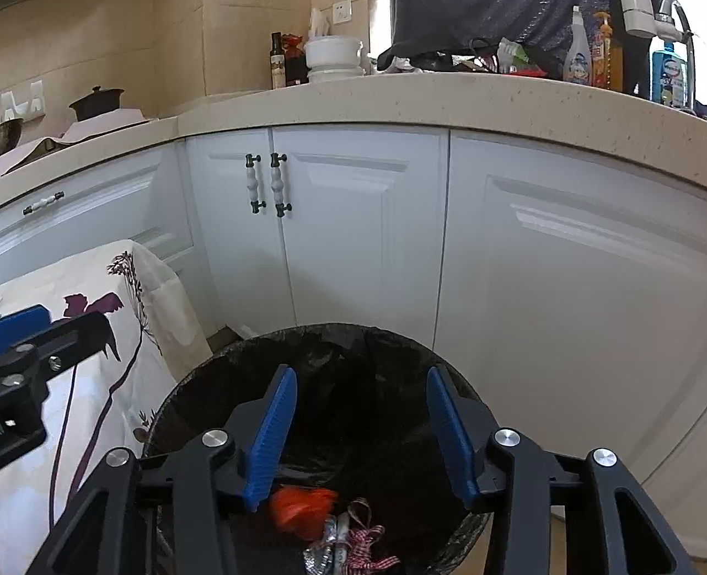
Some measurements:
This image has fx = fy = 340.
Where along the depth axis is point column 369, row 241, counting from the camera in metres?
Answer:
0.514 m.
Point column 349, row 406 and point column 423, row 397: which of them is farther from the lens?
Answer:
Point column 349, row 406, by depth.
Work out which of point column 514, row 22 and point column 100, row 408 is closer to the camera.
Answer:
Point column 100, row 408.
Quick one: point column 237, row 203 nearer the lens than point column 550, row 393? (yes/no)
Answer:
No
